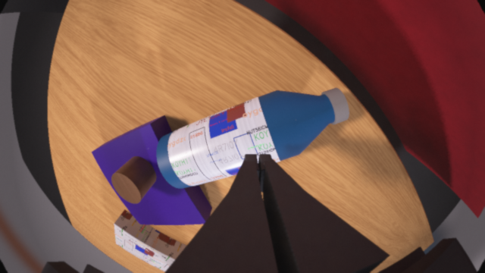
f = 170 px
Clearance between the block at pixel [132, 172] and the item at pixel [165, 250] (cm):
4.4
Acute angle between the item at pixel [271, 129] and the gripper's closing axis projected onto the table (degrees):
23
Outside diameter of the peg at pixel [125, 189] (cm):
4.1
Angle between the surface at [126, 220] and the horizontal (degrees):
90
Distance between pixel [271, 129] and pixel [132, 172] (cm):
13.9
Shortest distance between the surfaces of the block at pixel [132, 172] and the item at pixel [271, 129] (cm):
0.6
